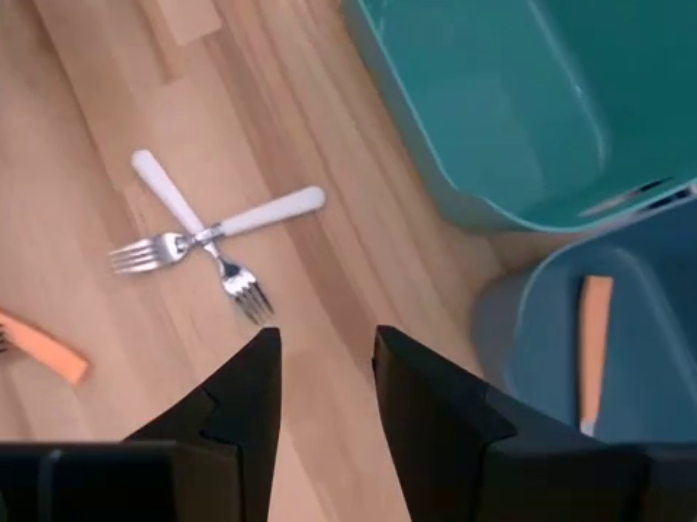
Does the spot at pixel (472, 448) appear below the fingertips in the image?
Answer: Yes.
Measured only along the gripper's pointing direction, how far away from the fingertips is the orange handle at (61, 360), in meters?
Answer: Roughly 0.211 m.
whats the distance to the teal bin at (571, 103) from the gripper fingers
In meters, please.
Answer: The teal bin at (571, 103) is 0.378 m away.
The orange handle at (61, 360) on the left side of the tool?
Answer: Yes
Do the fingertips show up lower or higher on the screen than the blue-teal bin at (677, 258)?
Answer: The fingertips are lower in the camera image.
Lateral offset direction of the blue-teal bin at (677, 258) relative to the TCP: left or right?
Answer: Right.
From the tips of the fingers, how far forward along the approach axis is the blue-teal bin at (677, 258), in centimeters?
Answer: It's 22.6 cm.
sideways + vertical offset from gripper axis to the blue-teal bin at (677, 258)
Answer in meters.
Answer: Move the gripper 0.275 m right and 0.061 m down.
